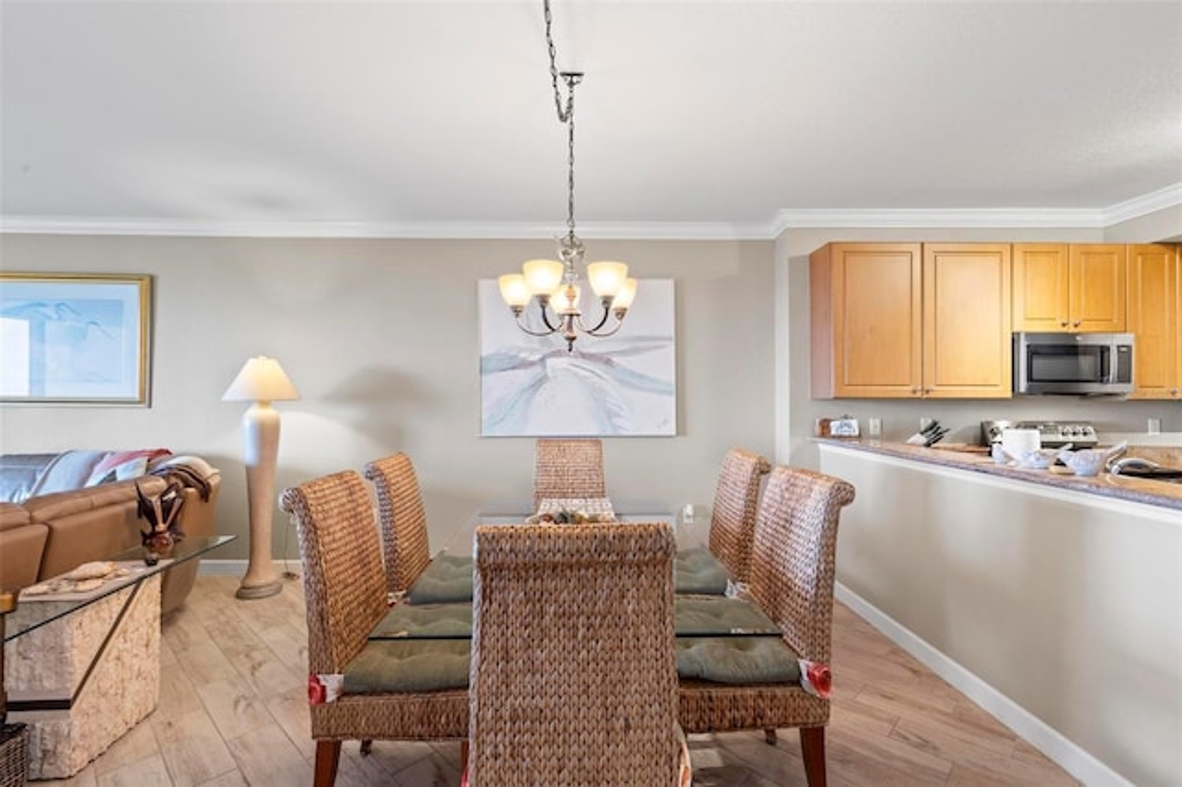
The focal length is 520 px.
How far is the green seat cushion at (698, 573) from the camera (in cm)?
193.8
